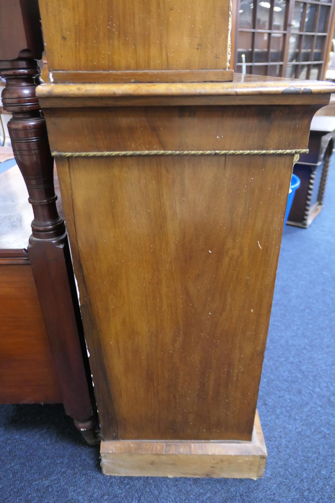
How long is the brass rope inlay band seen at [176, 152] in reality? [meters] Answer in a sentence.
I'd put the brass rope inlay band seen at [176, 152] at 0.43 m.

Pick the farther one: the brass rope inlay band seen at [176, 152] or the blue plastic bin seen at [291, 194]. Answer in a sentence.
The more distant is the blue plastic bin.

